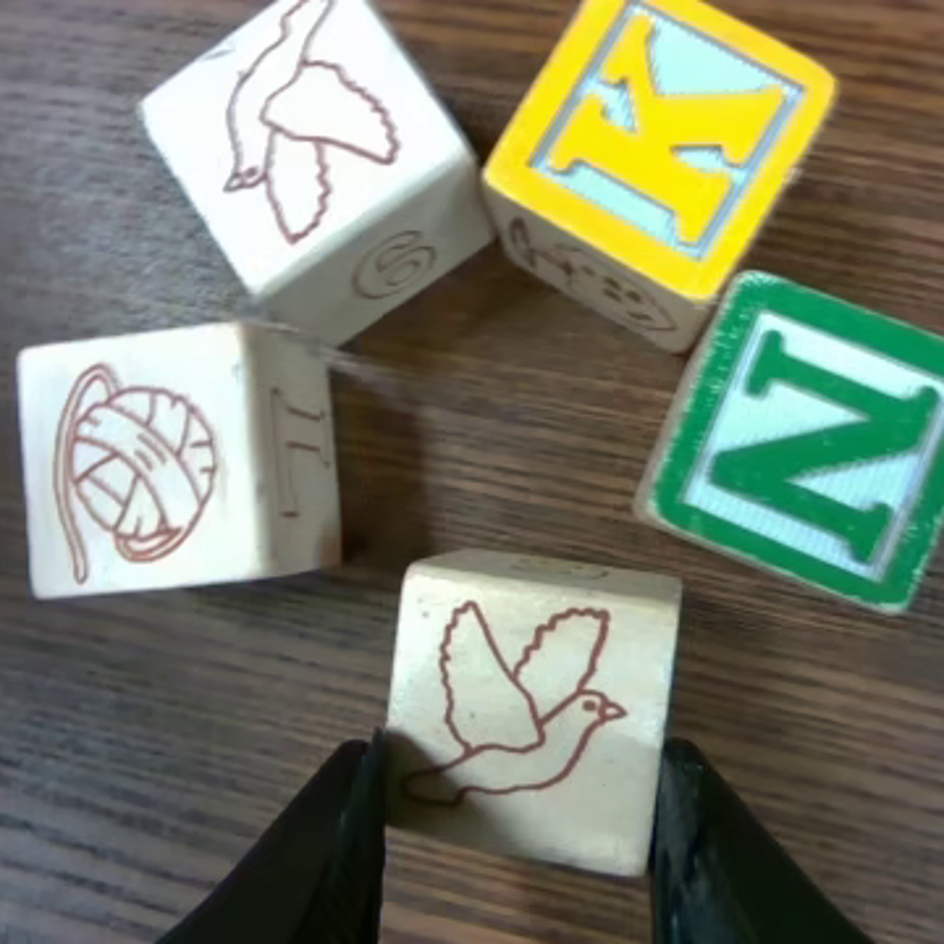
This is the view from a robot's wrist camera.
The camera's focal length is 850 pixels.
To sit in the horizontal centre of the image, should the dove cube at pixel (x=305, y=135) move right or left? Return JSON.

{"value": "right"}

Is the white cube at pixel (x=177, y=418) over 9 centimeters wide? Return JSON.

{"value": false}

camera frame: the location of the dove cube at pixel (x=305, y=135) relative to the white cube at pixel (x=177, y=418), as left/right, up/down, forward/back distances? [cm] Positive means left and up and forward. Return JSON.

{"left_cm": -1.5, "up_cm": 3.3, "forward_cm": 0.0}

